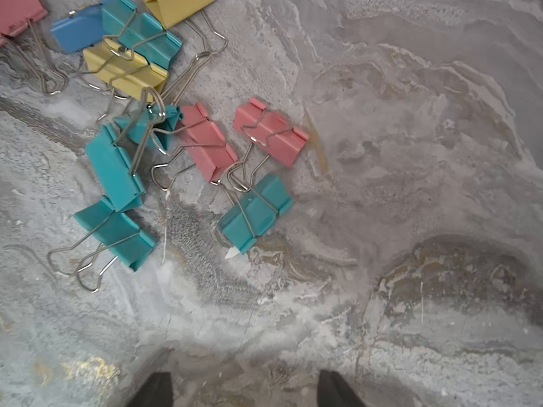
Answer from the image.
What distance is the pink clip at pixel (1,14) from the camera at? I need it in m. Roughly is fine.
0.22 metres, roughly.

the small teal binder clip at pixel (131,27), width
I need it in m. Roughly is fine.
Probably around 0.03 metres.

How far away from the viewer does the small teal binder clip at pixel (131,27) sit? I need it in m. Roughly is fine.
The small teal binder clip at pixel (131,27) sits about 0.21 metres away.

